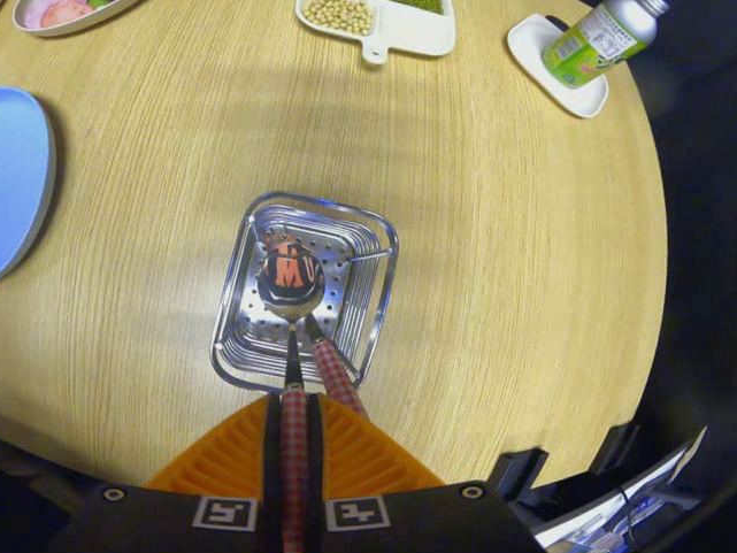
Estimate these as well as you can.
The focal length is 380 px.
Find a small white dish and give the pixel.
x=580, y=99
What's the distance from my viewpoint to the surface at x=173, y=470 (centimeters)? Round it. Spell it out.
Eight centimetres.
How far is the surface at x=35, y=210 from where the picture was taken (centimeters)? Round it. Spell it out.
Nineteen centimetres.
Where in the image can you see the round wooden table?
x=506, y=276
